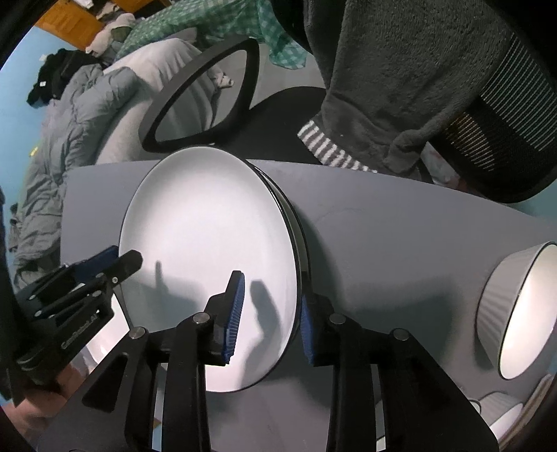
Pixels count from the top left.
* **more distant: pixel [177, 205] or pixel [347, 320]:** Pixel [177, 205].
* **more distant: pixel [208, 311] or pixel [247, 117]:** Pixel [247, 117].
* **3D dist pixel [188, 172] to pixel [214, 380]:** 6 inches.
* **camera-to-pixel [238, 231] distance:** 5 inches.
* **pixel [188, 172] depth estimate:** 6 inches.
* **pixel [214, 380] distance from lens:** 5 inches.
